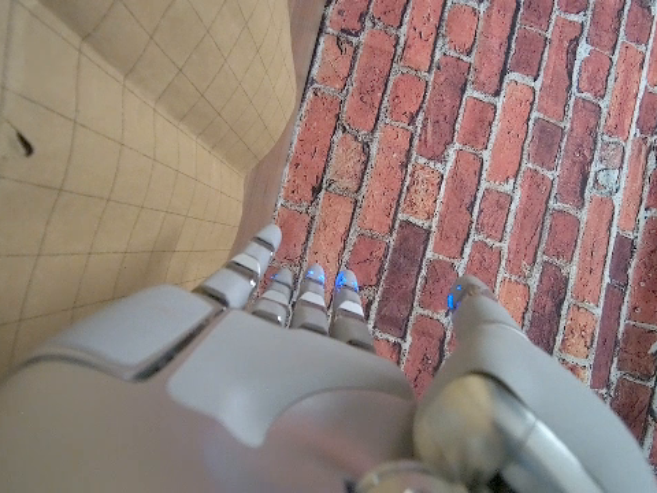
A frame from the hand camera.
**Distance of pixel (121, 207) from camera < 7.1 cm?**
no

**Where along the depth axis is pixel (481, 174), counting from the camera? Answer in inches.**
About 21.2 in.

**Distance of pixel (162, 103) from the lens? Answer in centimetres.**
The depth is 17.0 cm.

